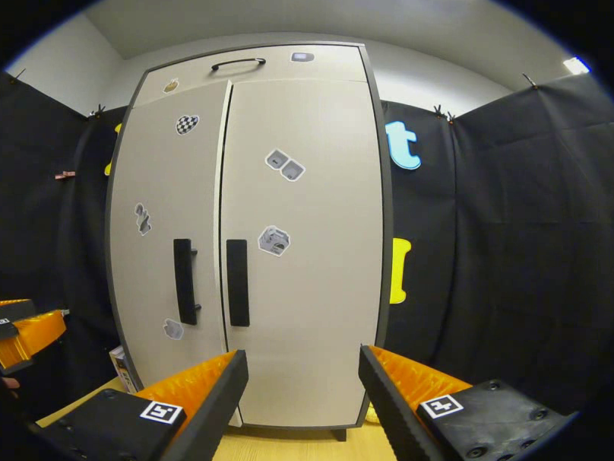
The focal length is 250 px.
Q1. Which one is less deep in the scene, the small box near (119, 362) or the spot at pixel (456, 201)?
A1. The small box near (119, 362).

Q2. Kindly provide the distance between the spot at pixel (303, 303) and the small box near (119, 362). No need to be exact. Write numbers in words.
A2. Seventy-four centimetres.

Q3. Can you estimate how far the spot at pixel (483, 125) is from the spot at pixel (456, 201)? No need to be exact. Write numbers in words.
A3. Forty-eight centimetres.

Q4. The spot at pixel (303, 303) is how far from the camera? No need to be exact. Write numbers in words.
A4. Thirty-six centimetres.

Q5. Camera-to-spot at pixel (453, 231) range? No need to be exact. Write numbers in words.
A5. One hundred seven centimetres.

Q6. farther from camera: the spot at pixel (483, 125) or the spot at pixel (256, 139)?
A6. The spot at pixel (483, 125).

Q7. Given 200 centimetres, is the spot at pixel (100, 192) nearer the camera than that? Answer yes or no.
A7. Yes.

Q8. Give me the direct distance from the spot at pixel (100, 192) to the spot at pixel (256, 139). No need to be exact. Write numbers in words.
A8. Ninety-eight centimetres.

